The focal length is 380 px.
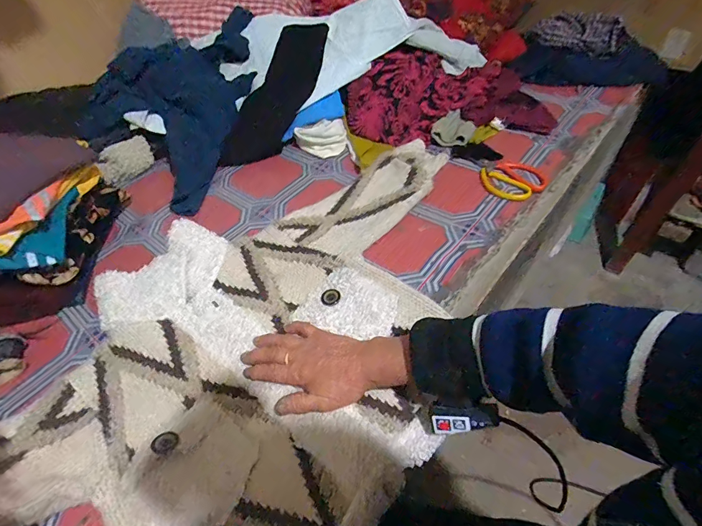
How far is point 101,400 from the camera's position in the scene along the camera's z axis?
0.473 meters

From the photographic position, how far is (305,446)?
0.418 metres

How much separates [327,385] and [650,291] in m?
1.188

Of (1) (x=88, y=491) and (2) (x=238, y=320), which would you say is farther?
(2) (x=238, y=320)

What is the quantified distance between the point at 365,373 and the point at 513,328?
0.170 meters

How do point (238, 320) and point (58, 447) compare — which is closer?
point (58, 447)

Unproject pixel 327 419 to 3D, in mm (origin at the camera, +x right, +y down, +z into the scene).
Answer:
(-27, 175, 430)

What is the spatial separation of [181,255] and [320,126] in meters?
0.415

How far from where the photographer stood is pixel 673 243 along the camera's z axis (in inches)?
47.61

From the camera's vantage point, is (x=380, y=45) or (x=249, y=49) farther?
(x=249, y=49)

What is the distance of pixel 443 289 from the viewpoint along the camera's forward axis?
1.815 feet

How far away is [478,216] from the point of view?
0.639m

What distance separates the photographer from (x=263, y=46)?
999 millimetres

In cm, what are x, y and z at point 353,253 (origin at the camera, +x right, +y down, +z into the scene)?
(0.4, -1.4, 58.3)

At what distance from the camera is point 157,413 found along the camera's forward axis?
18.01 inches

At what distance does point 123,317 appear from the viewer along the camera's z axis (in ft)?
1.749

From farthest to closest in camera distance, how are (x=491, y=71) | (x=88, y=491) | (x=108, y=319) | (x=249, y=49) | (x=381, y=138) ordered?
1. (x=249, y=49)
2. (x=491, y=71)
3. (x=381, y=138)
4. (x=108, y=319)
5. (x=88, y=491)

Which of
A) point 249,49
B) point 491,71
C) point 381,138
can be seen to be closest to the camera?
point 381,138

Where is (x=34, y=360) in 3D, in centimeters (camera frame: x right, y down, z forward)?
(-45.3, 14.0, 55.0)

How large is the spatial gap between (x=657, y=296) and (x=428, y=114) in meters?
0.927

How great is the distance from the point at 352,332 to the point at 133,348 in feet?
0.986

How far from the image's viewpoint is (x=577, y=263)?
1.373 meters

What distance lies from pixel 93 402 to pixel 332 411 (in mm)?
296
